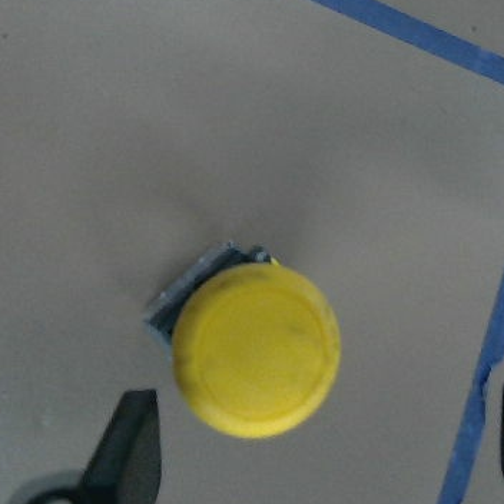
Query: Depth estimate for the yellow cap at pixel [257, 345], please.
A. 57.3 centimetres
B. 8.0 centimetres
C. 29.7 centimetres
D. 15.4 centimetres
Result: D
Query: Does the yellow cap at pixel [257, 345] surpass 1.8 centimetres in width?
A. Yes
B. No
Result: A
